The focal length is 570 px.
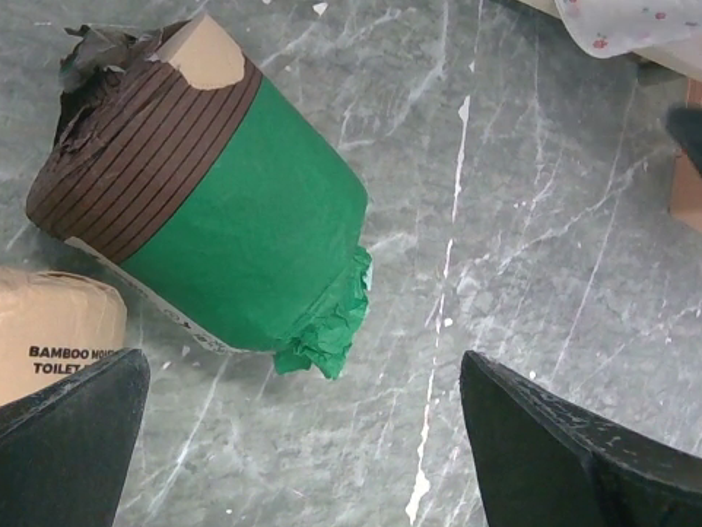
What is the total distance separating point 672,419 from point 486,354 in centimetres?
31.3

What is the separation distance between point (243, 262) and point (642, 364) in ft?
1.679

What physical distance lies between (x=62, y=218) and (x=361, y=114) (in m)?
0.227

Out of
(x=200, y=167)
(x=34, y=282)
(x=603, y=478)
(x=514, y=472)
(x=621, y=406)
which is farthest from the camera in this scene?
(x=621, y=406)

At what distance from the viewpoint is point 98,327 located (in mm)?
209

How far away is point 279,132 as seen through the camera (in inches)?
9.64

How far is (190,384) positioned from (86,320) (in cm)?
12.8

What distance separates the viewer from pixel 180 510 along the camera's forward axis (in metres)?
0.316

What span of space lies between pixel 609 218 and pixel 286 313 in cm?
42.3

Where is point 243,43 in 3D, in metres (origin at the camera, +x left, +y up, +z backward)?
(0.065, 0.132, -0.346)

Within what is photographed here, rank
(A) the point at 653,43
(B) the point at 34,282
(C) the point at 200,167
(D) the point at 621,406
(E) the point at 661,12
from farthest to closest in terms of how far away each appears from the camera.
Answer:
1. (D) the point at 621,406
2. (A) the point at 653,43
3. (E) the point at 661,12
4. (C) the point at 200,167
5. (B) the point at 34,282

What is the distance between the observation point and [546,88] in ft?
1.678

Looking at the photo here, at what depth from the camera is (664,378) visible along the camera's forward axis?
2.051 ft

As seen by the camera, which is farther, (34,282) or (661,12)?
(661,12)

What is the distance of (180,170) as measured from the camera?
21.8 centimetres

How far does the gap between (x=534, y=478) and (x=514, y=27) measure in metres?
0.460

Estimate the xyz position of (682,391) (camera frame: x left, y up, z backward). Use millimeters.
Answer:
(-371, -144, -646)

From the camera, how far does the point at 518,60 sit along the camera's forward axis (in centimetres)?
49.0

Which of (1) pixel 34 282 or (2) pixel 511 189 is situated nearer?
(1) pixel 34 282

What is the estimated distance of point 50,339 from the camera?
0.190m

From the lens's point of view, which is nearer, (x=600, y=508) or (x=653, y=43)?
(x=600, y=508)

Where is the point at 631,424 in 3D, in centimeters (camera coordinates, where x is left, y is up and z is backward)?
(-28.6, -16.5, -58.7)

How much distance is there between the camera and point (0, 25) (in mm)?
271
